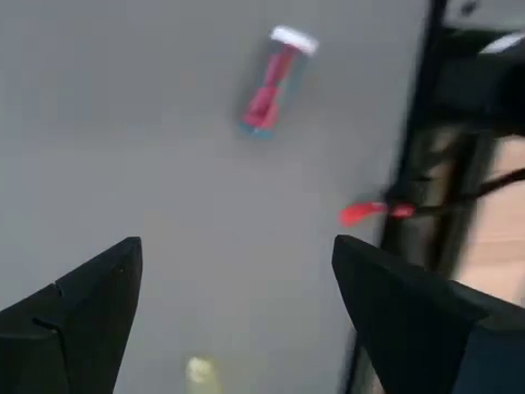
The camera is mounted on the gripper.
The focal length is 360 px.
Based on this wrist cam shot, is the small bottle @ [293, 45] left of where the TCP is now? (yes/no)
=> no
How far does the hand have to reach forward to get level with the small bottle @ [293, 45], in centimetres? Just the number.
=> 13.9
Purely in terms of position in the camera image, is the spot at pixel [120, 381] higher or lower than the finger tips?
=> lower
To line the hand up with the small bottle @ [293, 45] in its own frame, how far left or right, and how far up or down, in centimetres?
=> right by 4.0 and up by 6.5
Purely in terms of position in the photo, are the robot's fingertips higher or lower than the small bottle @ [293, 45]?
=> lower
